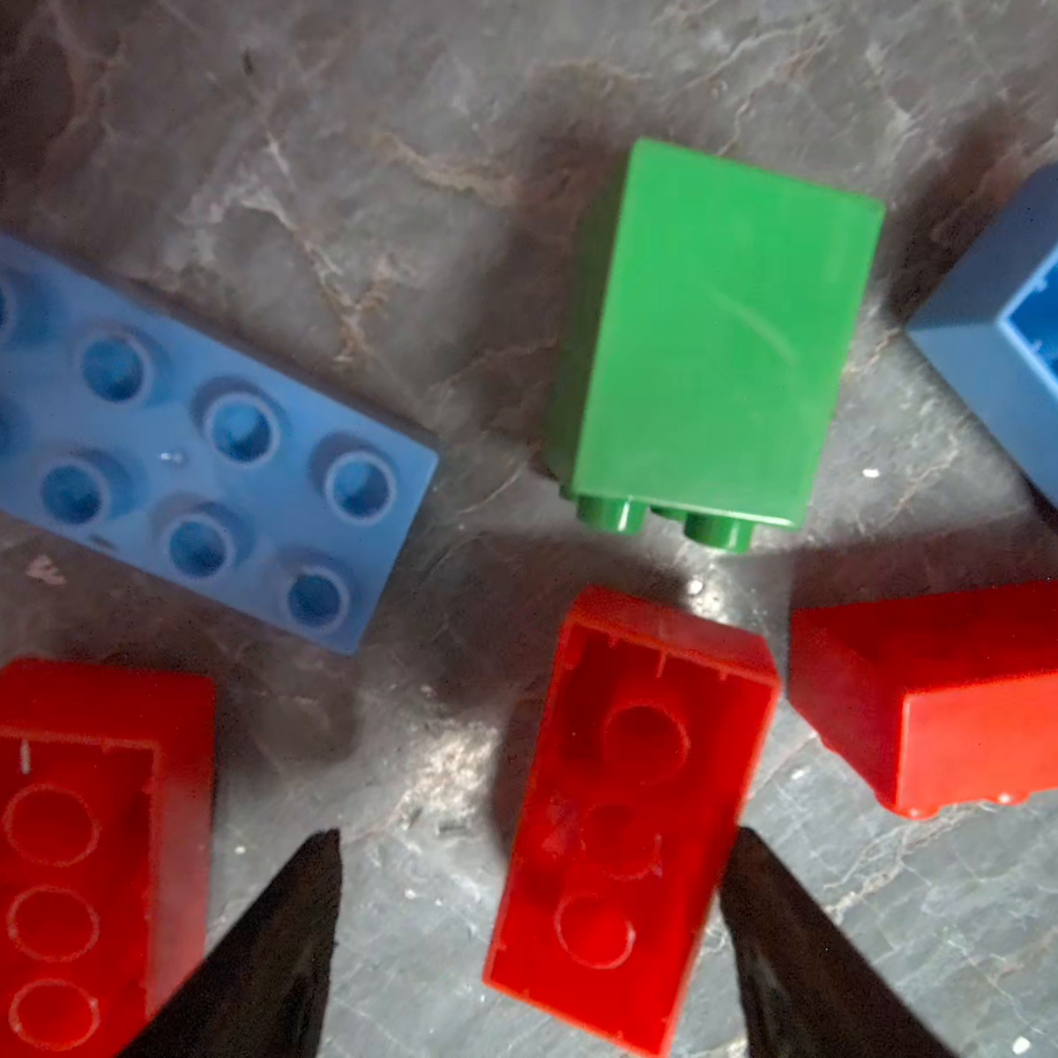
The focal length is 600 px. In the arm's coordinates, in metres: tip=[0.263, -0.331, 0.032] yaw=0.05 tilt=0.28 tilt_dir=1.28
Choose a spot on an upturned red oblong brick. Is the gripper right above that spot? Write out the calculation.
Upturned red oblong brick: pixel (627, 826)
Spot straight below the gripper: (525, 864)
Offset right in the picture ≈ 0.015 m
Offset up in the picture ≈ 0.008 m
Picture right, in the arm's axes = (cos(yaw), sin(yaw)) = (cos(0.05), sin(0.05)) = (0.999, 0.050)
Picture up, in the arm's axes = (-sin(yaw), cos(yaw)) = (-0.050, 0.999)
Move = offset right * picture right + offset up * picture up = 0.015 * (0.999, 0.050) + 0.008 * (-0.050, 0.999) = (0.015, 0.009) m
Goal = tip + move = (0.263, -0.331) + (0.015, 0.009) = (0.278, -0.322) m
Length of the move = sqrt(0.015^2 + 0.009^2) = 0.017 m
Lined up (within 0.02 m)? 0.017 < 0.02, so yes
